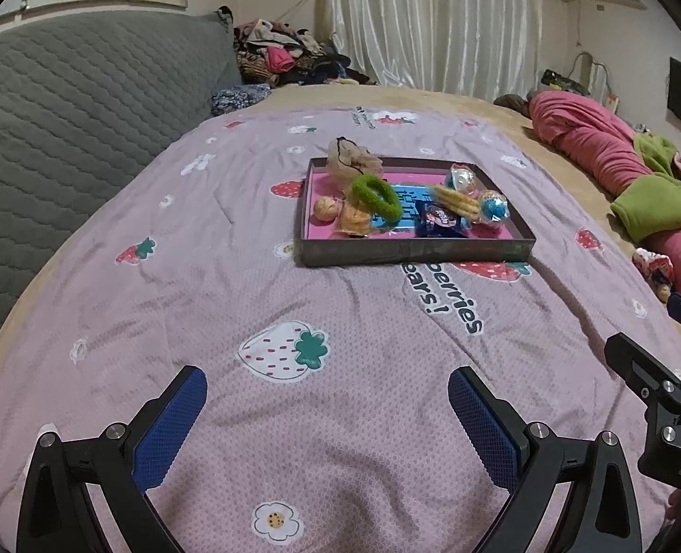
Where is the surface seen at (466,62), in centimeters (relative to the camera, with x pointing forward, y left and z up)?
(194.9, -118.5, 199.2)

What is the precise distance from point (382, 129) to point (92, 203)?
2.321 feet

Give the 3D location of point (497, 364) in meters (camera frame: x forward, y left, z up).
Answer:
(0.215, -0.136, -0.075)

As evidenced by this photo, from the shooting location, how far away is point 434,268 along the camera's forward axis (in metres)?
0.32

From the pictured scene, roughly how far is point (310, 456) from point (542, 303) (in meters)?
0.28

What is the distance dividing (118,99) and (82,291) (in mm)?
596

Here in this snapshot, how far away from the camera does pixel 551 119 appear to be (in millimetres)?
670

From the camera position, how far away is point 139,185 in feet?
1.54

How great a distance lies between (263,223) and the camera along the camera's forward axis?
0.37 meters

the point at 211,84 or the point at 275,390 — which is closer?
the point at 275,390

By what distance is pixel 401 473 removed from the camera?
15.7 cm

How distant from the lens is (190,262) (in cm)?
31.2

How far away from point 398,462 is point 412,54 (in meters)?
2.74

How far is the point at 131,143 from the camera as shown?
0.57 meters

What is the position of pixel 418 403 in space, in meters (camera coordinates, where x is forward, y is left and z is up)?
(0.197, -0.059, -0.095)

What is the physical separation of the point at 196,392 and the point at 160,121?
94.2 cm

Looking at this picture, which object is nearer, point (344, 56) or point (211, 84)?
point (211, 84)

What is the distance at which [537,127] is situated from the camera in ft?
2.50

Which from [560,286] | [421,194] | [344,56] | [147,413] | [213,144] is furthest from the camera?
[344,56]

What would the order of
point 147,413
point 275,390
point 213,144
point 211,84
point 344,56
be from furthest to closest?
point 344,56 → point 211,84 → point 213,144 → point 275,390 → point 147,413

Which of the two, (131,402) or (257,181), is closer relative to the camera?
(131,402)

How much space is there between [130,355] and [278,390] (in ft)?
0.51

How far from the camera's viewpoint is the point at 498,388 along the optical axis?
0.20 metres
